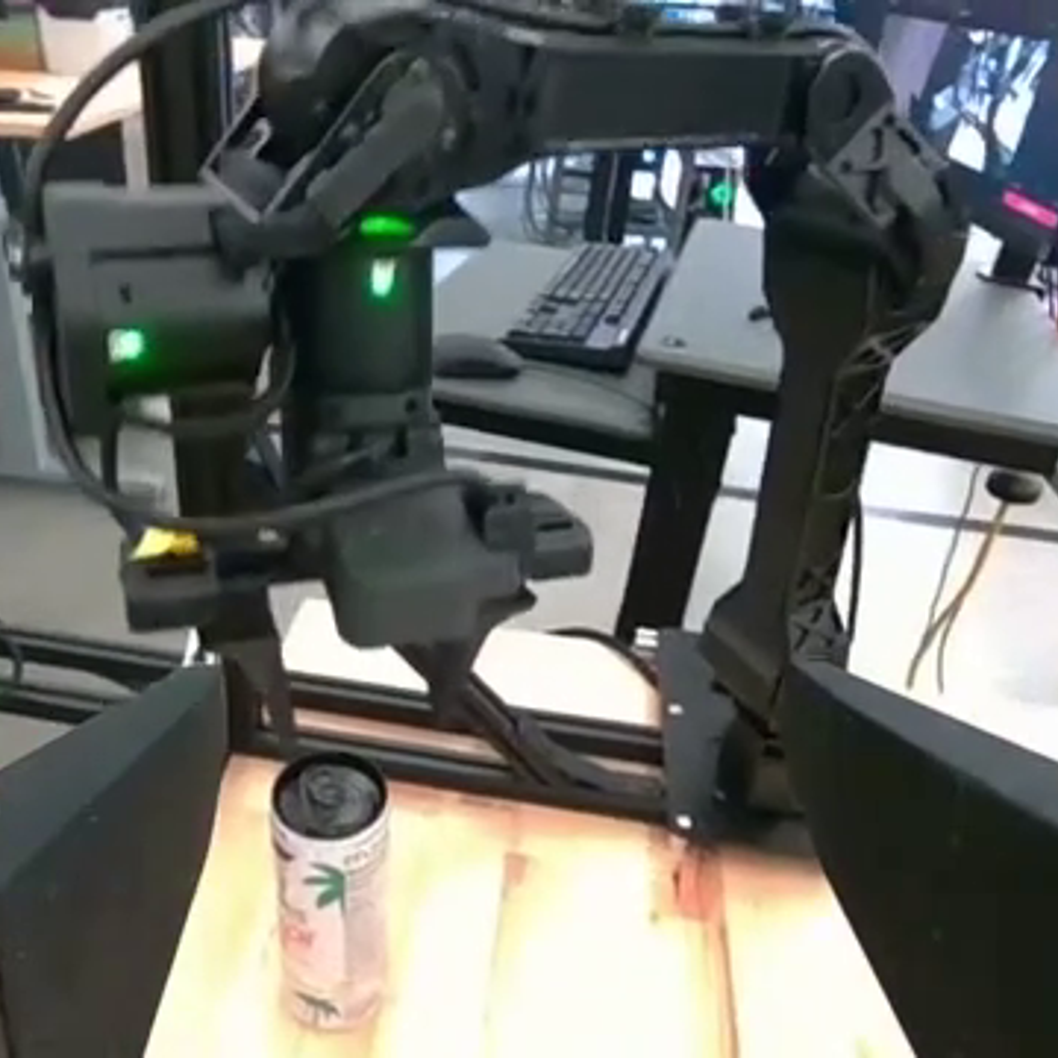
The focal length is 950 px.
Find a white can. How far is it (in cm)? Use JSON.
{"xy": [330, 818], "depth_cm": 43.7}
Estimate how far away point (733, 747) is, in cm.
62.4
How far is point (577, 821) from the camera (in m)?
0.636
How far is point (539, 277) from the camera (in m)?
1.323
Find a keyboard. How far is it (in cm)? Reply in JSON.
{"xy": [580, 324], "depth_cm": 114.8}
